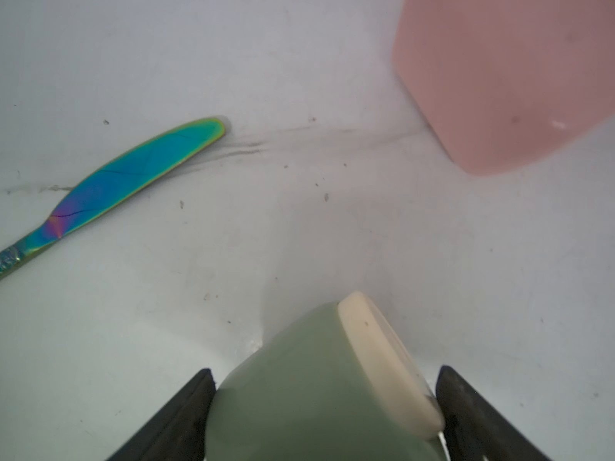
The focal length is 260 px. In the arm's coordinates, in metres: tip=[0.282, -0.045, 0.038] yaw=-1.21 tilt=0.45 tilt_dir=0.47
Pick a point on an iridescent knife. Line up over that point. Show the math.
Iridescent knife: pixel (144, 164)
Going straight down, the gripper lands at: (318, 344)
Offset right in the image ~ -0.081 m
Offset up in the image ~ 0.081 m
Image right, in the arm's axes = (cos(yaw), sin(yaw)) = (cos(-1.21), sin(-1.21)) = (0.353, -0.936)
Image up, in the arm's axes = (-sin(yaw), cos(yaw)) = (0.936, 0.353)
Move = offset right * image right + offset up * image up = -0.081 * (0.353, -0.936) + 0.081 * (0.936, 0.353) = (0.047, 0.104) m
Target = tip + move = (0.282, -0.045) + (0.047, 0.104) = (0.329, 0.059) m
Distance to move = sqrt(0.047**2 + 0.104**2) = 0.114 m
Lined up before the move (within 0.02 m)? 0.114 >= 0.02, so no
